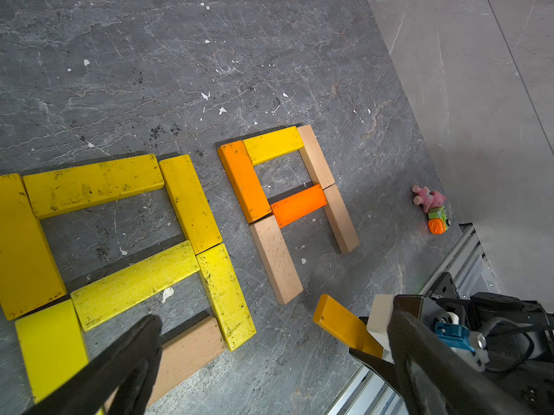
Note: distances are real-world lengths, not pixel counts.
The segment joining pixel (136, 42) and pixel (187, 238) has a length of 0.20 m.
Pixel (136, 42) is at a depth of 0.25 m.
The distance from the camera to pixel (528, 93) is 0.47 m.
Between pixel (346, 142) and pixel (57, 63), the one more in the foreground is pixel (57, 63).
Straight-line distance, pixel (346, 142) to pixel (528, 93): 0.41 m.
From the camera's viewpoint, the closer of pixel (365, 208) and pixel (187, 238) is pixel (187, 238).
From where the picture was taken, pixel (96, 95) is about 0.22 m away.
